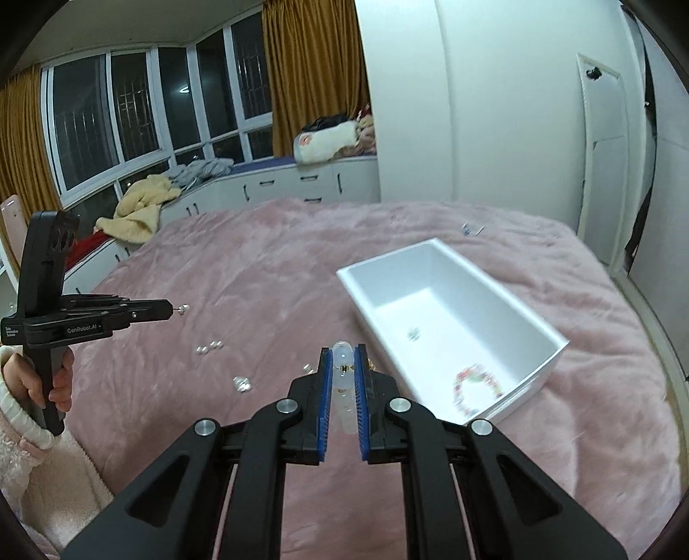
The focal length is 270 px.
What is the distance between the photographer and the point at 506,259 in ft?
1.643

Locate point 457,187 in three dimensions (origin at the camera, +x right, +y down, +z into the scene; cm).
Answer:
(59.0, -51.8, 123.3)

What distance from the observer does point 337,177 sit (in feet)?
5.471

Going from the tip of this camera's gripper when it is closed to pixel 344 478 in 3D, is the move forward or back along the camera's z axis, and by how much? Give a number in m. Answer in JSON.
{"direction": "forward", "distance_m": 0.113}

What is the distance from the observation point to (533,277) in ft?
1.450

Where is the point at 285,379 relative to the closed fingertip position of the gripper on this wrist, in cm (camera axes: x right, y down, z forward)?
(-8.6, 9.7, 23.0)

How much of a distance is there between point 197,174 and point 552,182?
252.4cm

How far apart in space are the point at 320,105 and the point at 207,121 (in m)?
1.434

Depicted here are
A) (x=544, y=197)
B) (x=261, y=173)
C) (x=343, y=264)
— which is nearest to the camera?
(x=343, y=264)

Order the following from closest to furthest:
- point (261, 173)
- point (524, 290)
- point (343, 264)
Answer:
point (524, 290)
point (343, 264)
point (261, 173)

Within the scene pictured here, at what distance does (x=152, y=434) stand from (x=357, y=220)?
723 mm

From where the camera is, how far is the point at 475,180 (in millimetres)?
1182

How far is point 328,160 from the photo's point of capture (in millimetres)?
1612

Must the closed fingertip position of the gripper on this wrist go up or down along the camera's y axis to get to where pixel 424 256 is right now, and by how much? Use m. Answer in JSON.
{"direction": "up", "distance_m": 0.088}

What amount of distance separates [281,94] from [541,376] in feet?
8.104

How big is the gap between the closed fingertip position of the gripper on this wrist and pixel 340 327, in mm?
309

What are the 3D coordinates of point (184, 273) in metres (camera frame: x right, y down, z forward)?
(-0.393, -0.032, 0.563)

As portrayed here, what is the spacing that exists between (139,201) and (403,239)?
1.749 meters

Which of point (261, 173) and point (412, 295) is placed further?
point (261, 173)

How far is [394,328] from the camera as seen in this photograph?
1.391 feet

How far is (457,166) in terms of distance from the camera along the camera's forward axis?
116.4 centimetres

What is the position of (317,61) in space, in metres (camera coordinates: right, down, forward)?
(-0.223, -1.850, 1.589)

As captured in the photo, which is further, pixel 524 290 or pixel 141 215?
pixel 141 215

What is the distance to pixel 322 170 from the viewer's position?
1.670 m

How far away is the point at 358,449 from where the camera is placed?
0.889 feet

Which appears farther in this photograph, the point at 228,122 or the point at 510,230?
the point at 228,122

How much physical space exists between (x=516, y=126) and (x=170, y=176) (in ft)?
8.618
